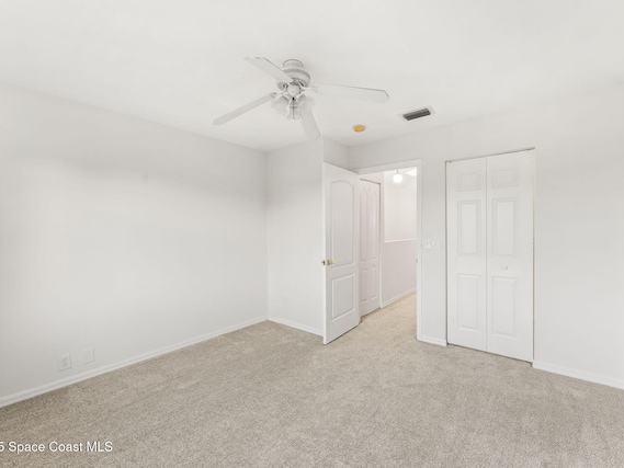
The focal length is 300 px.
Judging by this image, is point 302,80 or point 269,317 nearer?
point 302,80

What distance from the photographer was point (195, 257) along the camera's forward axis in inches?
138

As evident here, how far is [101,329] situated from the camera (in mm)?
2781

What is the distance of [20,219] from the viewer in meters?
2.35

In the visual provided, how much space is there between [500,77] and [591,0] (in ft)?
2.47

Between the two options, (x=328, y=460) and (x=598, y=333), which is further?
(x=598, y=333)

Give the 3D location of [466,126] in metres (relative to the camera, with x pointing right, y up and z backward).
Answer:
(1.60, 1.11, -3.11)

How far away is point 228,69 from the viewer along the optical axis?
7.05ft

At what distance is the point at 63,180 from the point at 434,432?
3.42 m

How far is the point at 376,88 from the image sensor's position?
2.39 m

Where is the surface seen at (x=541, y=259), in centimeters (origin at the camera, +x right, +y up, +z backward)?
(206, -23, -269)

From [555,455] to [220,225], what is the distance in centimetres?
352

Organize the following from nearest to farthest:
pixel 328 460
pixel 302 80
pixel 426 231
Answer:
pixel 328 460, pixel 302 80, pixel 426 231

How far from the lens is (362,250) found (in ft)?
14.3

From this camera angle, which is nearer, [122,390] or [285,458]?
[285,458]

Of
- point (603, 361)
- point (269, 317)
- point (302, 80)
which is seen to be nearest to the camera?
point (302, 80)

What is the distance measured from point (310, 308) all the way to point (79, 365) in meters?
2.37

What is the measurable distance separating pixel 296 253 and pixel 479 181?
2288mm

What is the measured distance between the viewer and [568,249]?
8.40 ft

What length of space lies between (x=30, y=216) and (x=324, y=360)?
279 centimetres

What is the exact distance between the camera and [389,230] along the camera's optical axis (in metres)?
5.21

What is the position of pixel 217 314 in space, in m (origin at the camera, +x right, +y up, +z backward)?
(-1.16, -0.98, -3.72)

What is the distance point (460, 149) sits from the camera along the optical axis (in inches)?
124
